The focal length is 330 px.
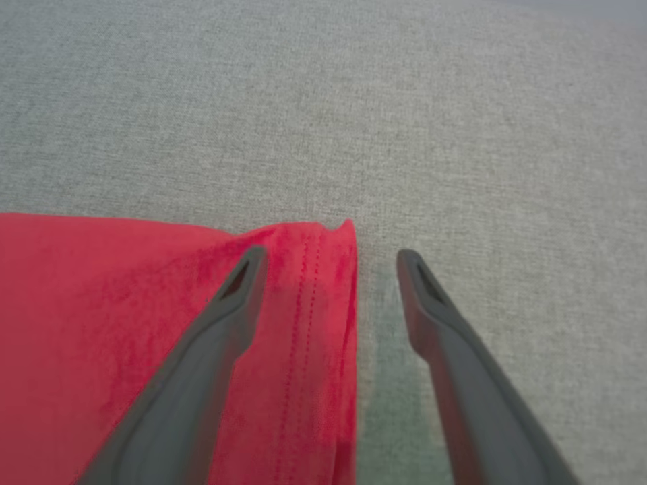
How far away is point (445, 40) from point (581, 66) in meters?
0.07

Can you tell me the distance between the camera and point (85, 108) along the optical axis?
14.6 centimetres

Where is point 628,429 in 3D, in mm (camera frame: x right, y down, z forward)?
(110, 68, 110)

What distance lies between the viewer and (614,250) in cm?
13.0

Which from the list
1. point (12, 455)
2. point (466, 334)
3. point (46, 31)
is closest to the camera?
point (466, 334)

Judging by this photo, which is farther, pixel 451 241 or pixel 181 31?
pixel 181 31

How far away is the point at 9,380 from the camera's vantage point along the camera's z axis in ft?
0.36

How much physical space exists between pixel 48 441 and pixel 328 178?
0.14 m

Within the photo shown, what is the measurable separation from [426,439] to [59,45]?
0.24 metres

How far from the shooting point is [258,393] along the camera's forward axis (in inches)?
4.42

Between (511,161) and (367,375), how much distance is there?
0.362 feet

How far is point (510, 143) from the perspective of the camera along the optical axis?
145 mm

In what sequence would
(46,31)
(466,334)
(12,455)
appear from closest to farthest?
(466,334) < (12,455) < (46,31)

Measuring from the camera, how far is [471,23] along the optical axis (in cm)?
17.8

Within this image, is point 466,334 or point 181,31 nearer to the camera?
point 466,334

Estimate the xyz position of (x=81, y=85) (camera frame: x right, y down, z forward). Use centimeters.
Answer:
(-11.2, -7.3, 15.1)

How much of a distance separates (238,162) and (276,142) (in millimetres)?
19

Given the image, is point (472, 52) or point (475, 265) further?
point (472, 52)

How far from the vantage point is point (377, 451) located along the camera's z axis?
4.20 inches

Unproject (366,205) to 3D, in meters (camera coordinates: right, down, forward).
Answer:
(0.017, -0.015, 0.133)

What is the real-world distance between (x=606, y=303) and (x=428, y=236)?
0.246 ft

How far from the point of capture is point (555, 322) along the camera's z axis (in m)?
0.12

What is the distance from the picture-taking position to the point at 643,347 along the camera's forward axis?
0.12 meters
